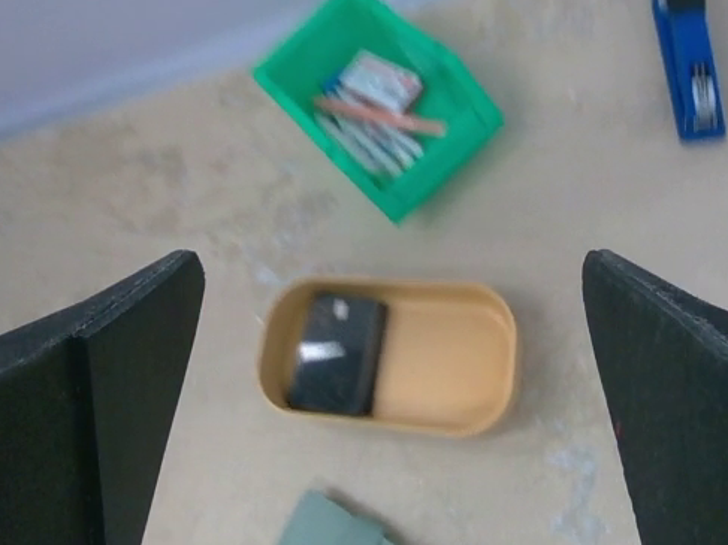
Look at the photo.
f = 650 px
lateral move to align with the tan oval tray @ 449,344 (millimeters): 39 right
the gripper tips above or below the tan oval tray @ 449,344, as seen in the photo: above
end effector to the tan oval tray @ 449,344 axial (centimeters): 13
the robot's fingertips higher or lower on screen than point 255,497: higher
